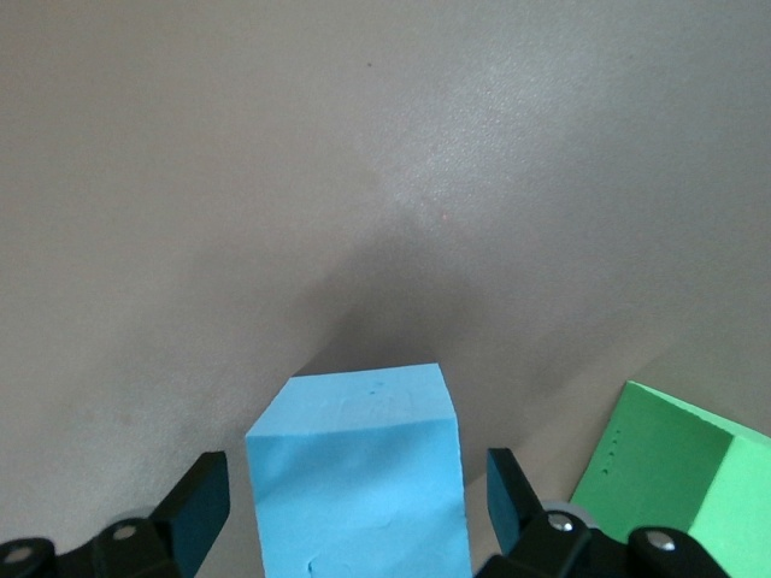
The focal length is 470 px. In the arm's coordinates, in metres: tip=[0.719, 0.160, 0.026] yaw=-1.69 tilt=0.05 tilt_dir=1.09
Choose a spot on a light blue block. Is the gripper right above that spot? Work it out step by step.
Light blue block: at (354, 452)
Where the gripper would land: (357, 460)
Gap right in the image ~ 0.002 m
Gap up in the image ~ 0.017 m
Image right, in the arm's axes = (cos(yaw), sin(yaw)) = (cos(-1.69), sin(-1.69)) = (-0.119, -0.993)
Image up, in the arm's axes = (-sin(yaw), cos(yaw)) = (0.993, -0.119)
Move = gap right * image right + gap up * image up = 0.002 * (-0.119, -0.993) + 0.017 * (0.993, -0.119) = (0.017, -0.004) m
New position = tip + move = (0.719, 0.160) + (0.017, -0.004) = (0.736, 0.156) m
Distance to move = sqrt(0.017**2 + (-0.004)**2) = 0.017 m
Lined up (within 0.02 m)? 0.017 < 0.02, so yes
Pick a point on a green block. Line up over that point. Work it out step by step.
Green block: at (672, 464)
Where the gripper would land: (357, 460)
Gap right in the image ~ 0.103 m
Gap up in the image ~ 0.004 m
Image right, in the arm's axes = (cos(yaw), sin(yaw)) = (cos(-1.69), sin(-1.69)) = (-0.119, -0.993)
Image up, in the arm's axes = (-sin(yaw), cos(yaw)) = (0.993, -0.119)
Move = gap right * image right + gap up * image up = 0.103 * (-0.119, -0.993) + 0.004 * (0.993, -0.119) = (-0.008, -0.103) m
New position = tip + move = (0.719, 0.160) + (-0.008, -0.103) = (0.711, 0.057) m
Distance to move = sqrt((-0.008)**2 + (-0.103)**2) = 0.103 m
Lined up before moving (within 0.02 m)? 0.103 >= 0.02, so no
